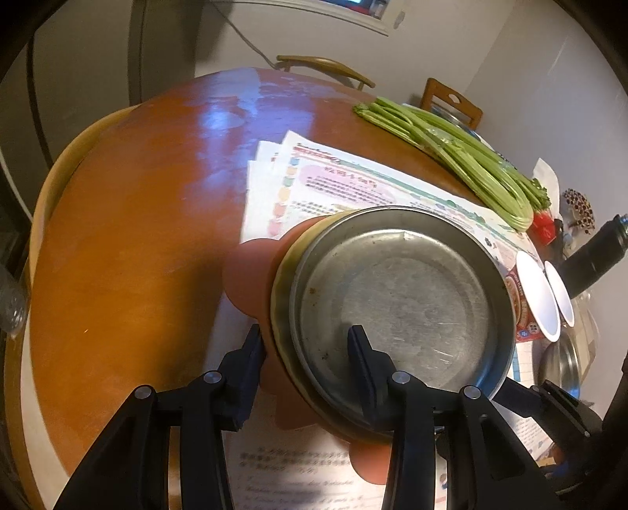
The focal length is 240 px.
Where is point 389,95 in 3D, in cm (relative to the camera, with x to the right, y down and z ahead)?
(45.1, -97.7, 106.2)

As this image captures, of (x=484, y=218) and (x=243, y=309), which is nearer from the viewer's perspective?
(x=243, y=309)

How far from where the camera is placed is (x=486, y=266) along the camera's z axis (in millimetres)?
134

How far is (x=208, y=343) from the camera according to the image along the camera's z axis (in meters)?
0.125

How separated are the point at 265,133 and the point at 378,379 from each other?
282 mm

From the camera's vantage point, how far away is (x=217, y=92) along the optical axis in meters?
0.306

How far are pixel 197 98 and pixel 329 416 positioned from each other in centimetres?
42.6

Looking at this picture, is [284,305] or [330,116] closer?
[284,305]

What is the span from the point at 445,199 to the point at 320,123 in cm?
21.1

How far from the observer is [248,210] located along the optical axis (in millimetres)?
183

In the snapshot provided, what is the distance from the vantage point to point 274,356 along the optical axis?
0.340 feet

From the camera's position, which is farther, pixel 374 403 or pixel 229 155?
pixel 229 155

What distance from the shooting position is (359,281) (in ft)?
0.452

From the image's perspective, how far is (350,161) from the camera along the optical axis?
267 millimetres

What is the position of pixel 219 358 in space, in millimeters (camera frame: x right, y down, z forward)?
(-50, 50, 122)

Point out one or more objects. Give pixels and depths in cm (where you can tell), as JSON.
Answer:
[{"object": "reddish mat", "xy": [251, 274]}, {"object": "metal plate", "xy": [400, 297], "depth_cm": 13.6}]

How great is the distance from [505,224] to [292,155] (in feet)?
1.305

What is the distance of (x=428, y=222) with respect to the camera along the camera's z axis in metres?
0.147
